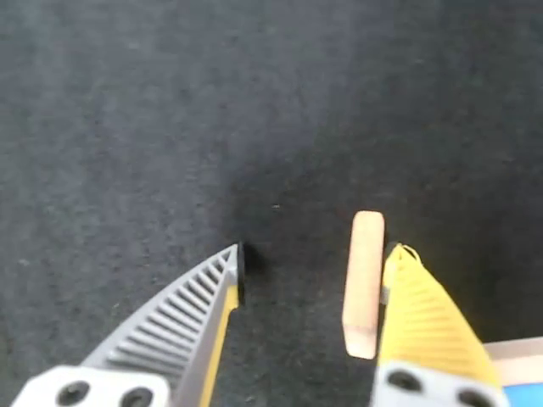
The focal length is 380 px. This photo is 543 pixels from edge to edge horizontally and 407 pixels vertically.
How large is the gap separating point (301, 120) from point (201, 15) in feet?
0.121

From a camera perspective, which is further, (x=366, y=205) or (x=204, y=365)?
(x=366, y=205)

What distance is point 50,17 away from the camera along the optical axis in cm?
9.6

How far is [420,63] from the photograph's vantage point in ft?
0.331

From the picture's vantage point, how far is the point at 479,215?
0.111 meters

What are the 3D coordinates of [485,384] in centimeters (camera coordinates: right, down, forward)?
(4.3, 3.6, 7.5)

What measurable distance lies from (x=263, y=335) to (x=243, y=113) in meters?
0.070

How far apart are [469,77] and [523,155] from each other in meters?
0.027

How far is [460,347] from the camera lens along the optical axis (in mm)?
84

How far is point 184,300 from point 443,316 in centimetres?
6.4

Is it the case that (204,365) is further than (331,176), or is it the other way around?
(331,176)

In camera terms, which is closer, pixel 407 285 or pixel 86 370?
pixel 86 370

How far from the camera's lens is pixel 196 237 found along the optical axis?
0.376 ft

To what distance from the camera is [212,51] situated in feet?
0.332

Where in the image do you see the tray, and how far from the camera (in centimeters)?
(519, 355), 11.3 centimeters

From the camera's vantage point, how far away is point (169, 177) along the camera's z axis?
4.33 inches

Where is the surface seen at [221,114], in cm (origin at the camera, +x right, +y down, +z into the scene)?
(-1.1, -2.3, 10.5)

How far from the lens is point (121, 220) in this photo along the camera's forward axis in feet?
0.372
